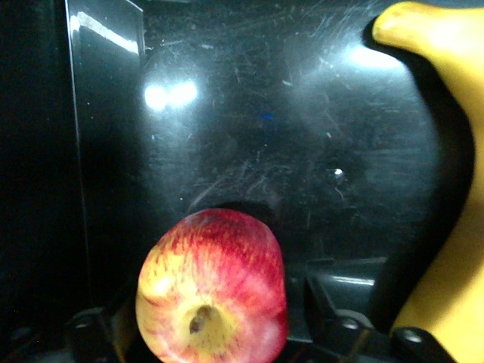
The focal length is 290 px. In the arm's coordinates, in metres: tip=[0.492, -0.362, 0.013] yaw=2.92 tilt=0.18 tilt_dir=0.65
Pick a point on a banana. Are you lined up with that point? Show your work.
Banana: pixel (468, 236)
Going straight down, the gripper lands at: (230, 279)
Offset right in the picture ≈ 0.118 m
Offset up in the picture ≈ 0.041 m
Picture right, in the arm's axes = (cos(yaw), sin(yaw)) = (cos(2.92), sin(2.92)) = (-0.976, 0.220)
Picture up, in the arm's axes = (-sin(yaw), cos(yaw)) = (-0.220, -0.976)
Move = offset right * picture right + offset up * picture up = 0.118 * (-0.976, 0.220) + 0.041 * (-0.220, -0.976) = (-0.124, -0.014) m
New position = tip + move = (0.492, -0.362) + (-0.124, -0.014) = (0.368, -0.376) m
Distance to move = sqrt((-0.124)^2 + (-0.014)^2) = 0.125 m
Lined up (within 0.02 m)? 0.125 >= 0.02, so no
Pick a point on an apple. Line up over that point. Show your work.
Apple: pixel (212, 292)
Going straight down, the gripper lands at: (230, 279)
Offset right in the picture ≈ 0.005 m (as if seen from straight overhead; perspective puts the point's pixel left of the landing spot)
Offset up in the picture ≈ 0.034 m (as if seen from straight overhead; perspective puts the point's pixel below the landing spot)
Picture right, in the arm's axes = (cos(yaw), sin(yaw)) = (cos(2.92), sin(2.92)) = (-0.976, 0.220)
Picture up, in the arm's axes = (-sin(yaw), cos(yaw)) = (-0.220, -0.976)
Move = offset right * picture right + offset up * picture up = 0.005 * (-0.976, 0.220) + 0.034 * (-0.220, -0.976) = (-0.012, -0.032) m
New position = tip + move = (0.492, -0.362) + (-0.012, -0.032) = (0.480, -0.394) m
Distance to move = sqrt((-0.012)^2 + (-0.032)^2) = 0.034 m
Lined up to begin with (within 0.02 m)? 0.034 >= 0.02, so no
